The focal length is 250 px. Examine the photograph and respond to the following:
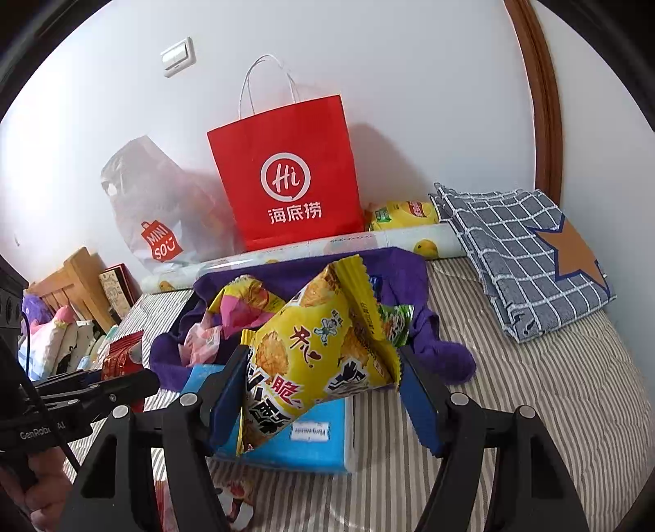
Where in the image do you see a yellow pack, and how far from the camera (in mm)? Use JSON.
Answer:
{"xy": [401, 215], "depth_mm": 436}

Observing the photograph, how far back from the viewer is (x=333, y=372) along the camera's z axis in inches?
3.49

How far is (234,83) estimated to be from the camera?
1.236 ft

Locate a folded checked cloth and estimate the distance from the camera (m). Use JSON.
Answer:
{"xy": [524, 254], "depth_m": 0.289}

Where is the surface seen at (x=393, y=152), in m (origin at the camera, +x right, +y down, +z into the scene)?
(0.142, -0.269, 0.448)

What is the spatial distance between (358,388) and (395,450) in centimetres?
13.7

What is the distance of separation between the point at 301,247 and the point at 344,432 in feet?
0.989

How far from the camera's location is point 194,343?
26.4cm

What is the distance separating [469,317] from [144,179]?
1.817 ft

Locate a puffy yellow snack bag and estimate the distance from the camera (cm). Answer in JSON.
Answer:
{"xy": [324, 352], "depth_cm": 8.7}

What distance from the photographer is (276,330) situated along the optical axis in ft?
0.302

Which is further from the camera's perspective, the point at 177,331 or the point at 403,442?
the point at 177,331

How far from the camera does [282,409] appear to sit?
0.288ft

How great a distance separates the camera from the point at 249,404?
91 millimetres

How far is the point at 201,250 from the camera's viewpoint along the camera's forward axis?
1.457 feet

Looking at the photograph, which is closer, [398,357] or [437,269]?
[398,357]

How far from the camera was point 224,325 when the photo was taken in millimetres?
280

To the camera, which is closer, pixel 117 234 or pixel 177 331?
pixel 177 331

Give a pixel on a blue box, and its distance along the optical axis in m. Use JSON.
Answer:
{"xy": [311, 442], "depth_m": 0.146}

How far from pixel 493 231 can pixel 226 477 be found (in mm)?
479

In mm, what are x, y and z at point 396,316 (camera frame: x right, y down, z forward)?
(71, 31, 235)
